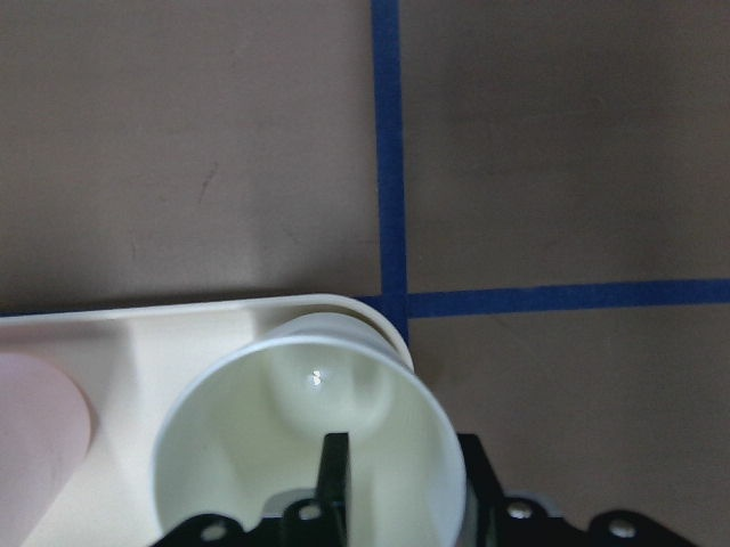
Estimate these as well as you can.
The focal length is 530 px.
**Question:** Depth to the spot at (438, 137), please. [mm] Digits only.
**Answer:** 200

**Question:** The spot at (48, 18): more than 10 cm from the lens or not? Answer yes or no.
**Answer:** yes

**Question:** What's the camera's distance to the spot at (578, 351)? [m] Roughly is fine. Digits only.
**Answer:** 0.21

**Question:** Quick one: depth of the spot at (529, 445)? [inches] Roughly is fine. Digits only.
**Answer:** 9

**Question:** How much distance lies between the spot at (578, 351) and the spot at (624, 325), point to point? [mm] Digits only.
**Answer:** 21

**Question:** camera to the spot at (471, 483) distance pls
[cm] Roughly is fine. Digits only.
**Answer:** 13

